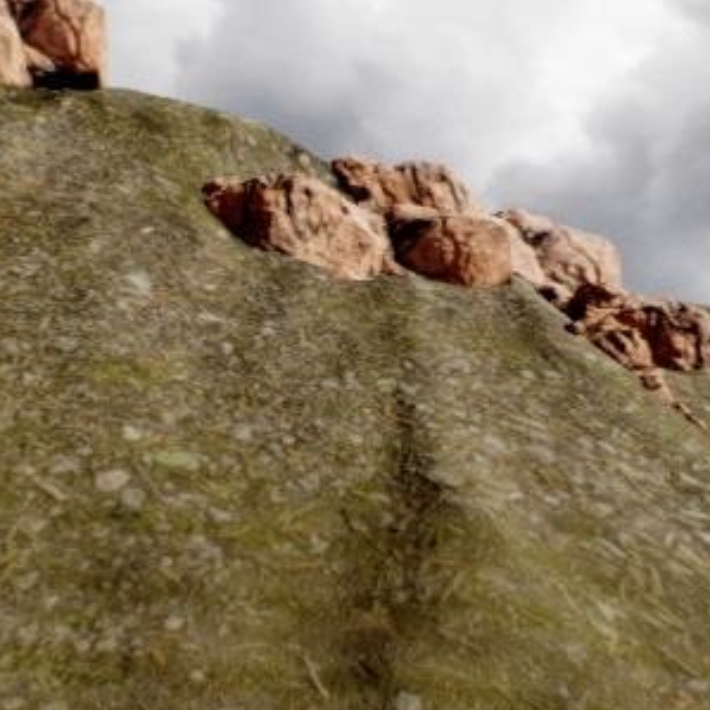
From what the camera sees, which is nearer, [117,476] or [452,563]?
[452,563]

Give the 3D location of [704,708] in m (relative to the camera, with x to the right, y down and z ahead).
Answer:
(10.19, 10.25, 22.95)

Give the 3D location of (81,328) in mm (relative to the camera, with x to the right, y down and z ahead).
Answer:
(-13904, -1423, 38716)

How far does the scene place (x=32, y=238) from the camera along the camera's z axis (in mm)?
46557

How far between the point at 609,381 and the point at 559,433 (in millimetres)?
8664

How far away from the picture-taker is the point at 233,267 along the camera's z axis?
168ft

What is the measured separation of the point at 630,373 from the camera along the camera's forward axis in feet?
155

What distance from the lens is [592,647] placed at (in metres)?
23.9

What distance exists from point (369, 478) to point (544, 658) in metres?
10.6

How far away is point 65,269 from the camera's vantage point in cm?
4385

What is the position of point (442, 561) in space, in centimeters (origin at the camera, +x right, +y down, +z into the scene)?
(297, 692, 2631)

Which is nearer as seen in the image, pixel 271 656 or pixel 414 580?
pixel 271 656

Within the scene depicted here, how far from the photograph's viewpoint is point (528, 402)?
40052mm

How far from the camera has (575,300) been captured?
58577 millimetres

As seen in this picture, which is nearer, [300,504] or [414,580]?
[414,580]

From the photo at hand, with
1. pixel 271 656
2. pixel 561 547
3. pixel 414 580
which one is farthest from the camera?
pixel 561 547

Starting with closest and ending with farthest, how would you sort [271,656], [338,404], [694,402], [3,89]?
[271,656], [338,404], [694,402], [3,89]

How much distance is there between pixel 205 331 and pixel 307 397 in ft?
28.5

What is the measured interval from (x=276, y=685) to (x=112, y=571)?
23.5ft

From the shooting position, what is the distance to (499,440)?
116ft

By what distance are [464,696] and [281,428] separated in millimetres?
15891

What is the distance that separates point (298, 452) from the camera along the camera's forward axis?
33.1m

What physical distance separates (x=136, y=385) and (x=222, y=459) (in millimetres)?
6740
